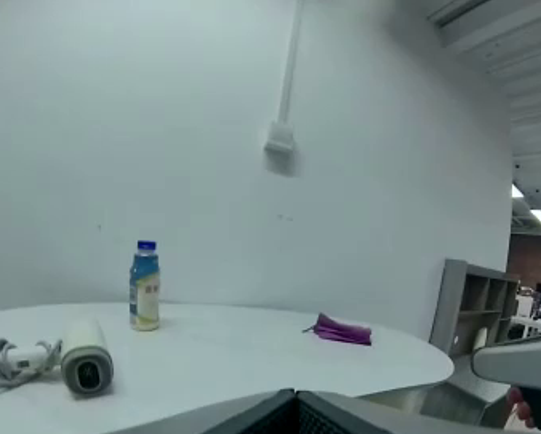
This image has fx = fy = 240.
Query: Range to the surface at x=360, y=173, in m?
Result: 0.980 metres or so.
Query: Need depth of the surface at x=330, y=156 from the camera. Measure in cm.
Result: I'd say 93.6 centimetres.
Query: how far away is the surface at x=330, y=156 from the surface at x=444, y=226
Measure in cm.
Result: Looks like 79.8 centimetres.
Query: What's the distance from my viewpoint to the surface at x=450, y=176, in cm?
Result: I'd say 120.2 centimetres.
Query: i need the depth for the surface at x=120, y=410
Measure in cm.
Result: Looks like 21.1 centimetres.
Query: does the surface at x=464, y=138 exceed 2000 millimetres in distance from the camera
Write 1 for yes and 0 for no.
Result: 0
